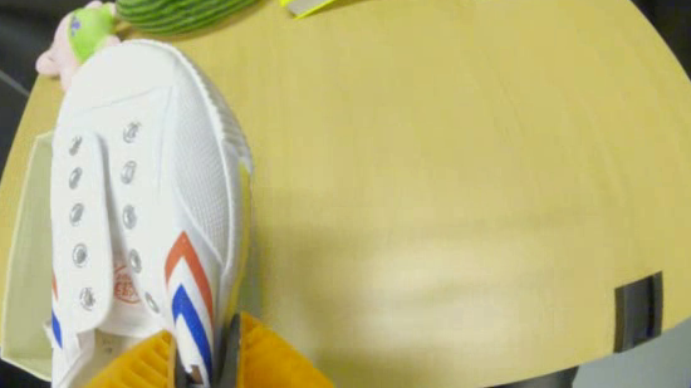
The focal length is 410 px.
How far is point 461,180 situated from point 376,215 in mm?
101

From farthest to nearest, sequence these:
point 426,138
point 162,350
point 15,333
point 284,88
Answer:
point 284,88 → point 426,138 → point 15,333 → point 162,350

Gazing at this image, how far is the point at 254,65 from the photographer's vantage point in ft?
1.884

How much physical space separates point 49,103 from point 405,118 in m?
0.711

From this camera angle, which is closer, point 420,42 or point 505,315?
point 505,315

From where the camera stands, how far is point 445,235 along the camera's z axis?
414mm

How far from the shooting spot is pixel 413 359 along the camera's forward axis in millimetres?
374

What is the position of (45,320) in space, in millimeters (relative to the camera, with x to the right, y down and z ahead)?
(-297, 163, 328)

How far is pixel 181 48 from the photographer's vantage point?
2.105 feet

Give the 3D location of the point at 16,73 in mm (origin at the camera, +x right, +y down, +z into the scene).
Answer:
(-972, -432, 911)

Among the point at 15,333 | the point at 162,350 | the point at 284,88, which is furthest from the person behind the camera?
the point at 284,88

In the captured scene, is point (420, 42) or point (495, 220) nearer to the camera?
point (495, 220)

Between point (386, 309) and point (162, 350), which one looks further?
point (386, 309)

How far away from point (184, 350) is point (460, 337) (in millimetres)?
325

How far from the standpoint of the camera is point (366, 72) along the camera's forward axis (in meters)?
0.517

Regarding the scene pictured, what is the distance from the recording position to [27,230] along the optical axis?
1.059 ft

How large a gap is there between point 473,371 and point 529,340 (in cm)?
6.3

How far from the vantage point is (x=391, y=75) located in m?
0.505

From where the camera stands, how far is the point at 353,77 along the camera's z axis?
519 millimetres

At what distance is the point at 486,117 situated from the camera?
17.65 inches

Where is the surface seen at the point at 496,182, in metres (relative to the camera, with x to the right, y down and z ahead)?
(0.163, -0.011, 0.419)

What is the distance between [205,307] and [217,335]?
0.014 m

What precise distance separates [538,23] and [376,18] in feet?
0.786
